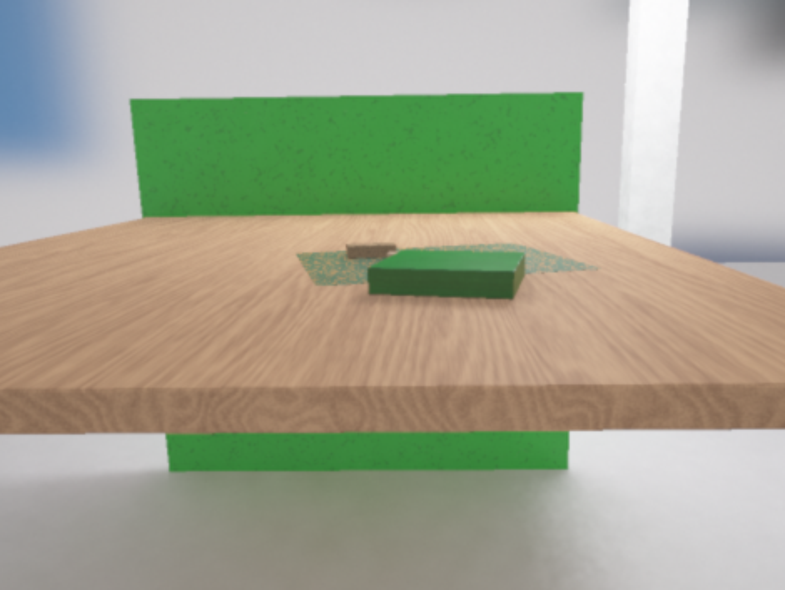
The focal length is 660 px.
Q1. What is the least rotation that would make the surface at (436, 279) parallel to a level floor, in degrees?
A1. 90

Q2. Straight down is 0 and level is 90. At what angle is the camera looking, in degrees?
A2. 79

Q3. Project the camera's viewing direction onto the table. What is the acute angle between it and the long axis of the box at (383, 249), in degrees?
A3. 82

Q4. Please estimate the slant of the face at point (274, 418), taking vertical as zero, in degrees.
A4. 0

